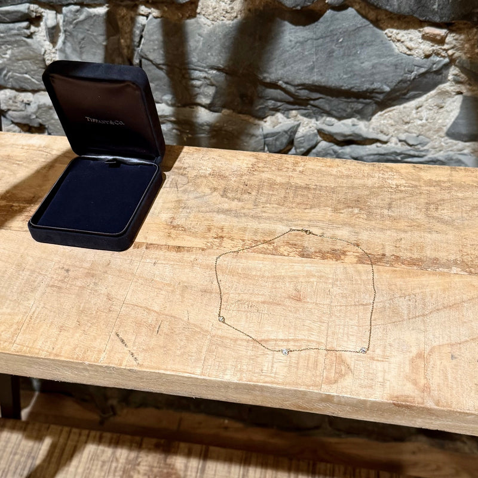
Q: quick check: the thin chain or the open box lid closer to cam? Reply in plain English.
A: That would be the thin chain.
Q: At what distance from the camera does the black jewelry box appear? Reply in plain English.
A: Roughly 0.776 m from the viewpoint.
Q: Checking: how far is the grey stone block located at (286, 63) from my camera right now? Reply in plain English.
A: 0.841 m or so.
